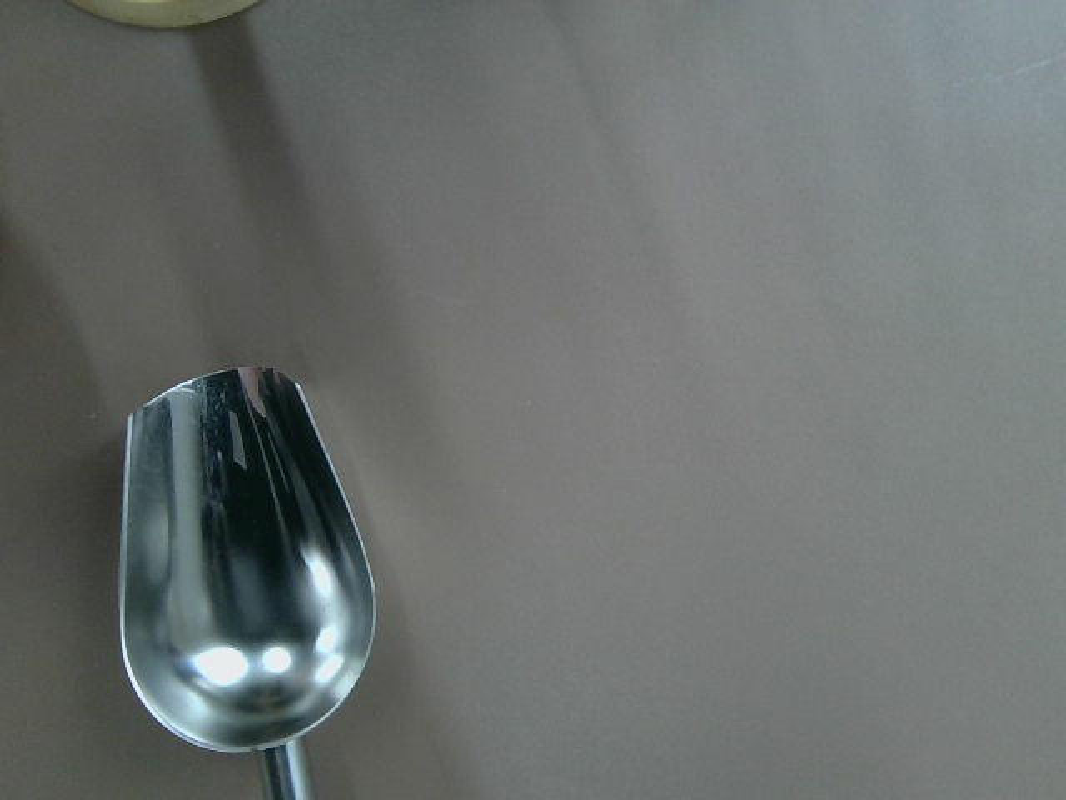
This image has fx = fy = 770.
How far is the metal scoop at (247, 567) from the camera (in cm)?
30.0
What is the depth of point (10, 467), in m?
0.325
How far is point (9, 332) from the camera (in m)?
0.323
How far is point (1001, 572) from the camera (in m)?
0.358
